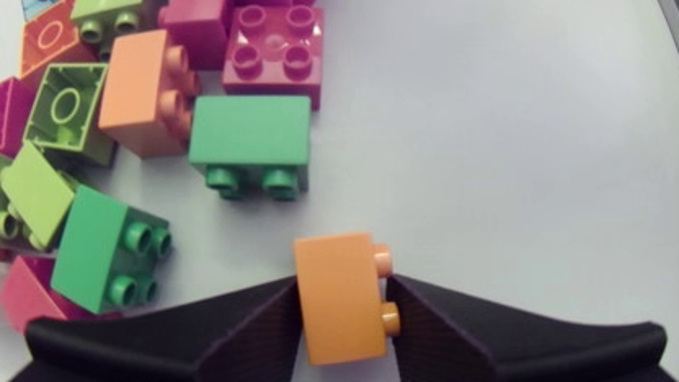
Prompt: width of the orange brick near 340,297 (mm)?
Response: ~20 mm

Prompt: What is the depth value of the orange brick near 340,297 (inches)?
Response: ~3.5 in

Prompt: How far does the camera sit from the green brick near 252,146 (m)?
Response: ~0.092 m

